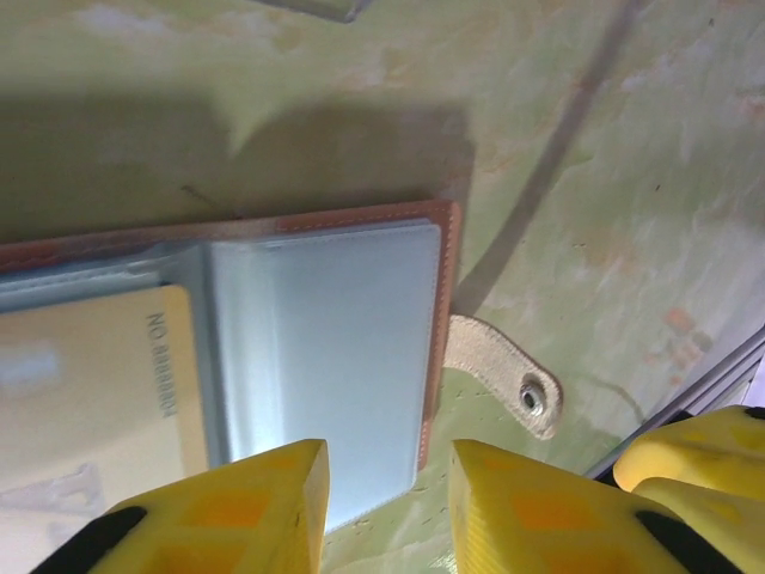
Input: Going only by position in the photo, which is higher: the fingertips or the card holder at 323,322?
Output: the card holder at 323,322
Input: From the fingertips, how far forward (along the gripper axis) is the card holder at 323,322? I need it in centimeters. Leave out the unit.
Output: 3.1
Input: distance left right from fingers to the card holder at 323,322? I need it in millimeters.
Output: left 17
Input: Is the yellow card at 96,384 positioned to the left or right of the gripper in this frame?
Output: left
